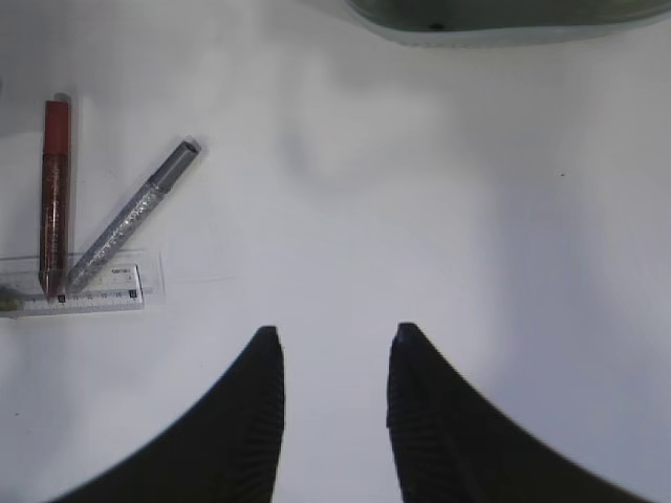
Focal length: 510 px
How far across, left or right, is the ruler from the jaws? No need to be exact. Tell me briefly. 134 mm left, roughly.
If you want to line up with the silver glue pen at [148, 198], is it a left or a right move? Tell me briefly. It's left for the silver glue pen at [148, 198].
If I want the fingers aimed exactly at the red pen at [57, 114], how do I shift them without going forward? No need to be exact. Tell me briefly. 165 mm left and 7 mm up should do it.
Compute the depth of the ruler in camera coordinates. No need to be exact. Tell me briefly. 327 mm.
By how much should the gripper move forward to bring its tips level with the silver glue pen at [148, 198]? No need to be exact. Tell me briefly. It's 200 mm.
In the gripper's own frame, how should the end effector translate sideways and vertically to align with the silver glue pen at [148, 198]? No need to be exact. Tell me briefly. It's 109 mm left and 39 mm down.
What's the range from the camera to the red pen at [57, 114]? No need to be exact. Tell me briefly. Its depth is about 320 mm.
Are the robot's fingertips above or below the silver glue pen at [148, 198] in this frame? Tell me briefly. The robot's fingertips appear below the silver glue pen at [148, 198] in the frame.
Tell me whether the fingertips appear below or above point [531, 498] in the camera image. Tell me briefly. In the camera image, the fingertips are above point [531, 498].
